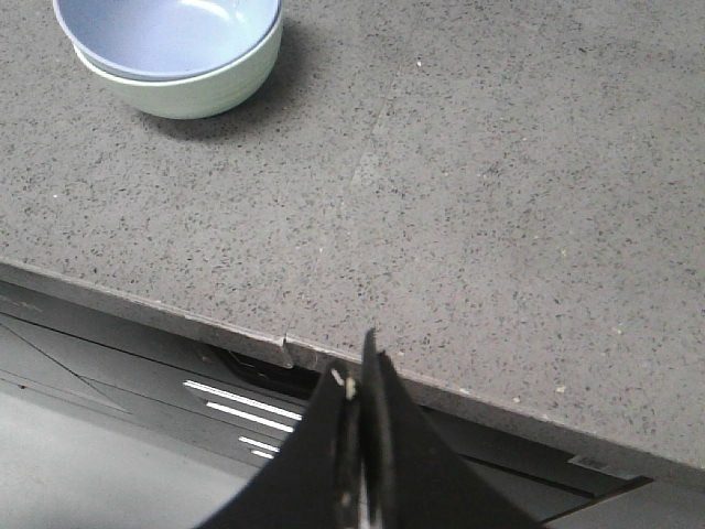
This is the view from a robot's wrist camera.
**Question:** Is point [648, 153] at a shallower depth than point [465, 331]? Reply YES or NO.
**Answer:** NO

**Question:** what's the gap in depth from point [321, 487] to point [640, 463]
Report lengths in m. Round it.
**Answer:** 0.18 m

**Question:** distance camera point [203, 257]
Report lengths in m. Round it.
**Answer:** 0.31 m

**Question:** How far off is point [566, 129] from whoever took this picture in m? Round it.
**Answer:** 0.35 m

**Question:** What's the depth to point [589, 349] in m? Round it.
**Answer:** 0.27 m

